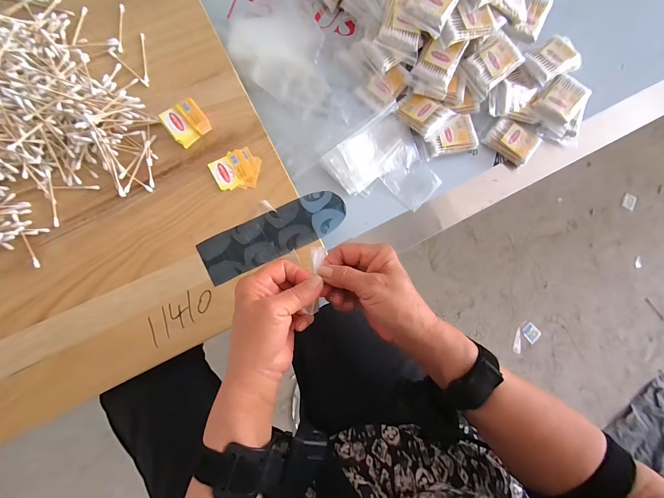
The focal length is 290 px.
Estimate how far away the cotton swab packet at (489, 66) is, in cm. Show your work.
Endpoints: (467, 86), (512, 42)
Real size ≈ 9.4 cm
Size in pixels = √((512 - 467)² + (86 - 42)²) = 63 px
Depth = focal length × real size / size in pixels = 290 × 9.4 / 63 = 43.3 cm
